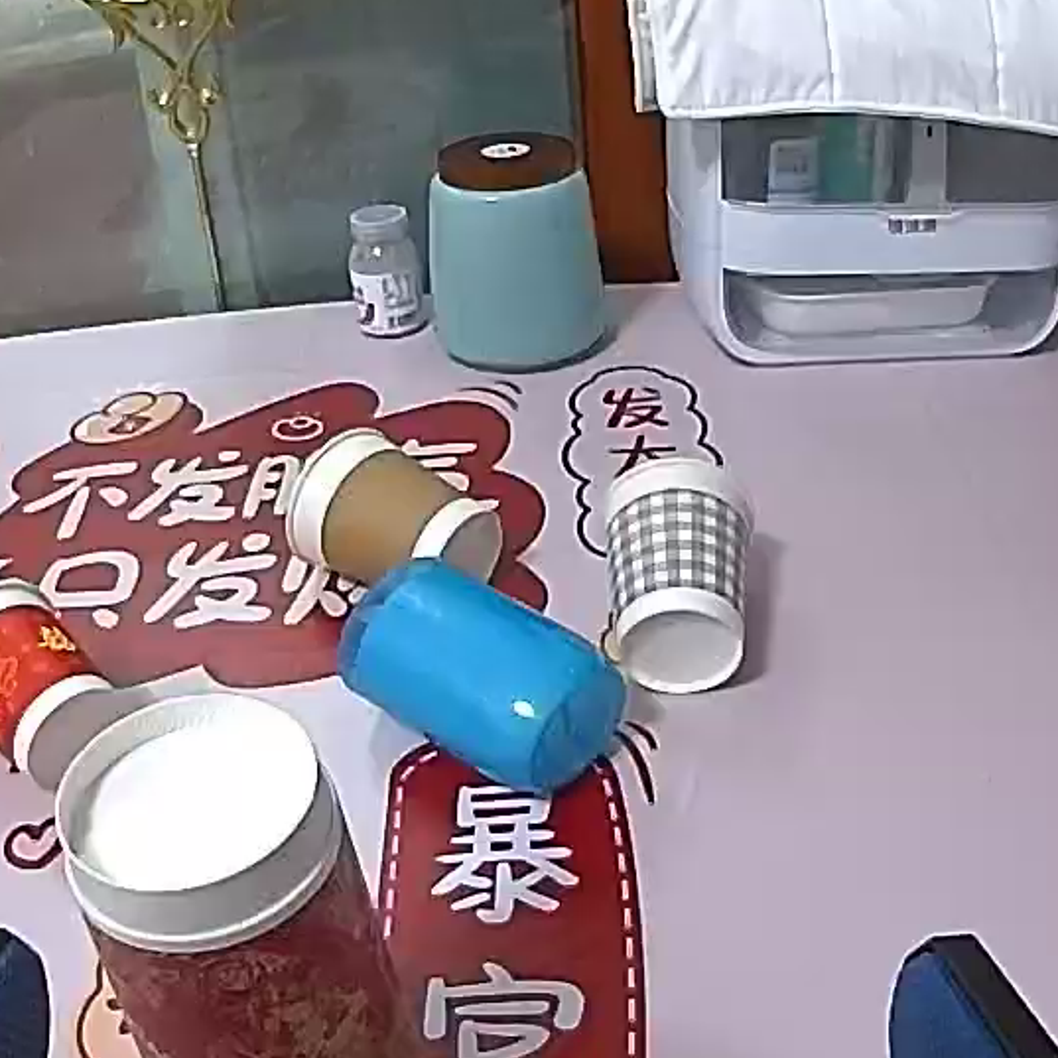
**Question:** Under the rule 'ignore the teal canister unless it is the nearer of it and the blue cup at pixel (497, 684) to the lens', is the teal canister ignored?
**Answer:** yes

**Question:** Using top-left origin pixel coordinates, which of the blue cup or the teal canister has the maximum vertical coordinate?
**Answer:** the blue cup

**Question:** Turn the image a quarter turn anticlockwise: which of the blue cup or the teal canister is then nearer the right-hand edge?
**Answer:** the blue cup

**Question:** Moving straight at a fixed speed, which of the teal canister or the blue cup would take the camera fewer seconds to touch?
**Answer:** the blue cup

